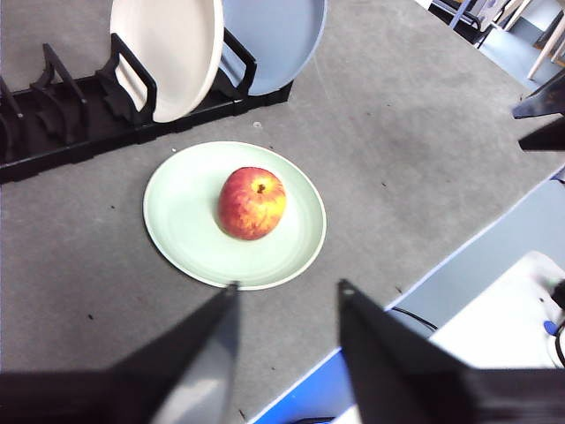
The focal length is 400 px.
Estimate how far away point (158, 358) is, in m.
0.083
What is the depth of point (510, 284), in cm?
51.1
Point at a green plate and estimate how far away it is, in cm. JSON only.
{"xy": [183, 189], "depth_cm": 46.1}
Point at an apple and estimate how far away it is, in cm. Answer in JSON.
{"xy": [252, 203], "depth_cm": 40.9}
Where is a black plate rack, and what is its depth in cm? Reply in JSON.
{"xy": [56, 124], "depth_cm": 45.2}
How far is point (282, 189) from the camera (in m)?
0.439
